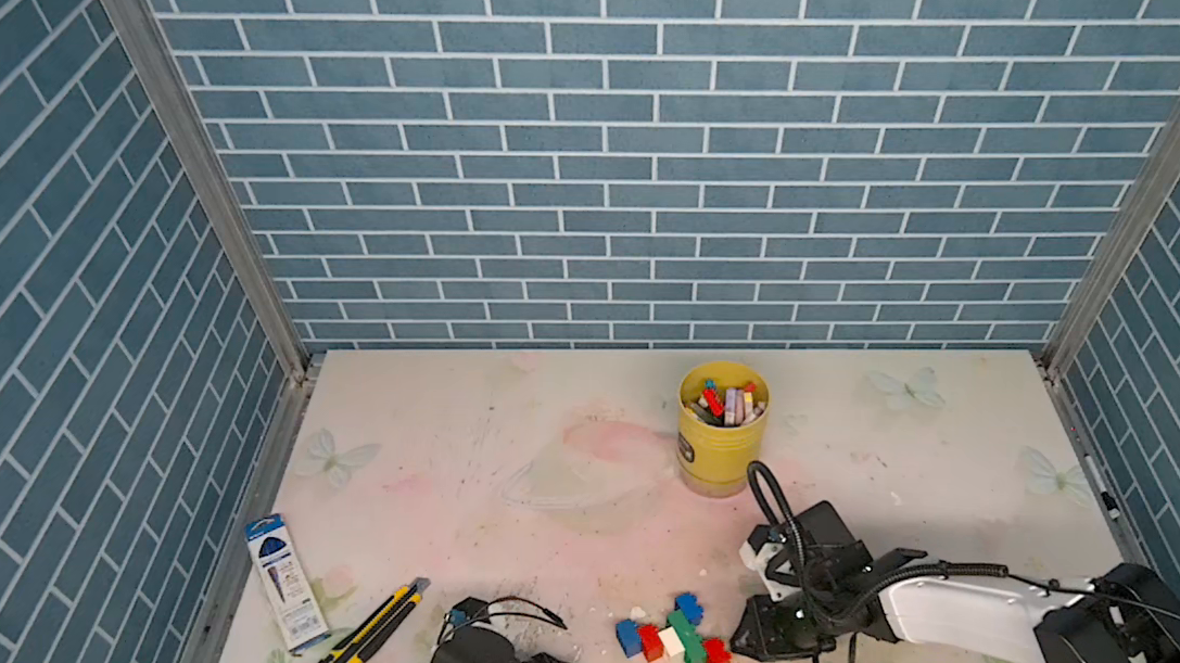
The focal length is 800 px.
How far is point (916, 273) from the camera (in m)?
1.151
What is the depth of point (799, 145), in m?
0.994
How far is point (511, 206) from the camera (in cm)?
106.3
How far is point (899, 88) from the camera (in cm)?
93.9
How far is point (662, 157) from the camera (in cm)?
100.4
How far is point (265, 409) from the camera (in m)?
1.199
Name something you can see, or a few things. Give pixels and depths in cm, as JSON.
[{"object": "green lego plate", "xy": [690, 638], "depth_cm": 90.9}, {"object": "white blue pen box", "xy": [292, 598], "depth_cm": 95.9}, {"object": "yellow black utility knife", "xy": [346, 658], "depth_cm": 90.5}]
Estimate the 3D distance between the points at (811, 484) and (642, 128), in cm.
51.3
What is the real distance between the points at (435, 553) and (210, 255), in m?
0.493
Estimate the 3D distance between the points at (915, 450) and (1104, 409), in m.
0.297
